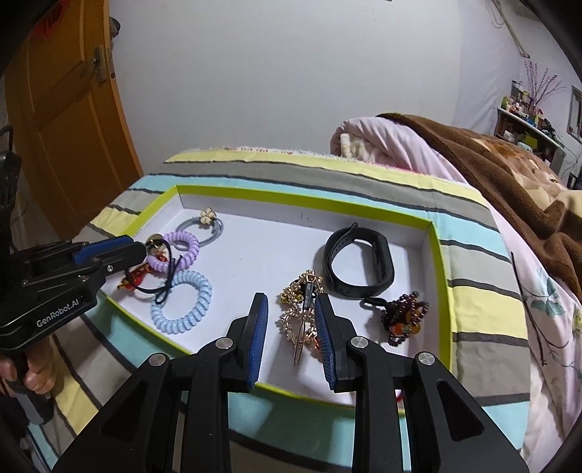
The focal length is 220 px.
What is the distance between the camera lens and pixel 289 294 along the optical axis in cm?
15.2

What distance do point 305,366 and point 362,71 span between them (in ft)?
4.471

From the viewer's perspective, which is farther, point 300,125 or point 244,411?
point 300,125

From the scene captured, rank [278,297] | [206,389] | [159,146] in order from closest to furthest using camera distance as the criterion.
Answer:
[206,389]
[278,297]
[159,146]

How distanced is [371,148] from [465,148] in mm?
249

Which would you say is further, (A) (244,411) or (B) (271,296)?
(B) (271,296)

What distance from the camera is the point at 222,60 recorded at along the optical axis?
0.796 metres

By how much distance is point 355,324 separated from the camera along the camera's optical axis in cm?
14.1

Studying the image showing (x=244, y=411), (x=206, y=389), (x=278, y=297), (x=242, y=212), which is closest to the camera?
(x=206, y=389)

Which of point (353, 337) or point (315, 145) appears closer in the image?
point (353, 337)

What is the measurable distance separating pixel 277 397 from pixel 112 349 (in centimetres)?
14.1

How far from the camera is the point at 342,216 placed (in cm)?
19.5

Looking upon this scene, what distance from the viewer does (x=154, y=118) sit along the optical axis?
3.039 feet

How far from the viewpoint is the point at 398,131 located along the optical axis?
44.2cm

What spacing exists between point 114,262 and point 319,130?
1268 millimetres

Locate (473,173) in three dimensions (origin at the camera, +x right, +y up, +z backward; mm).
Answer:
(417, 162, -360)

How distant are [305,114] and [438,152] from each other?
0.887 metres

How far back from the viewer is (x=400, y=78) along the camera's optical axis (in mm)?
945

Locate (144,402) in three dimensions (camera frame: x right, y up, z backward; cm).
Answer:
(-4.3, -4.7, -4.4)

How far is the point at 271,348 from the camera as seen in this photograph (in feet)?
0.439

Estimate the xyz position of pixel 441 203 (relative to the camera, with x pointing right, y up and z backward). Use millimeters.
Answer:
(189, 50, -230)

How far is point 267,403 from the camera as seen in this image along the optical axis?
10.8 cm

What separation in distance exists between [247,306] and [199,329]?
0.130 ft
